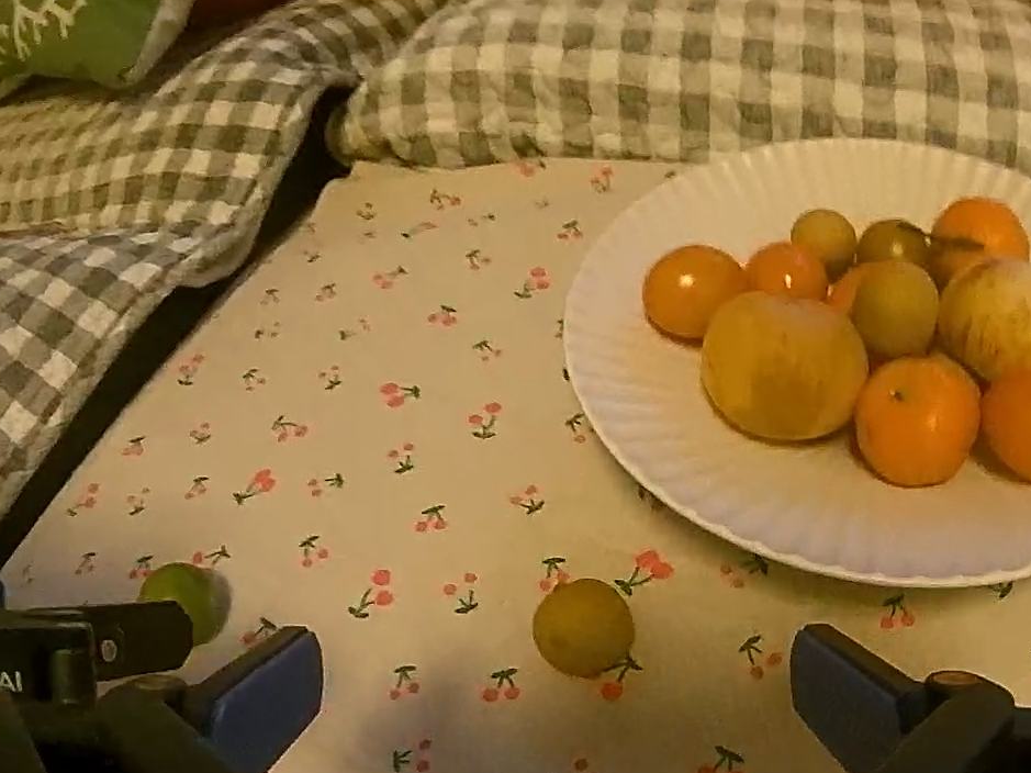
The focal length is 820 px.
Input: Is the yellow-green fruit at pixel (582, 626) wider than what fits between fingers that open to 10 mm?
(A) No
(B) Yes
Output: (B)
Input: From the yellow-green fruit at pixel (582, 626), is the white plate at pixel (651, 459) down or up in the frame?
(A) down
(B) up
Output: (B)
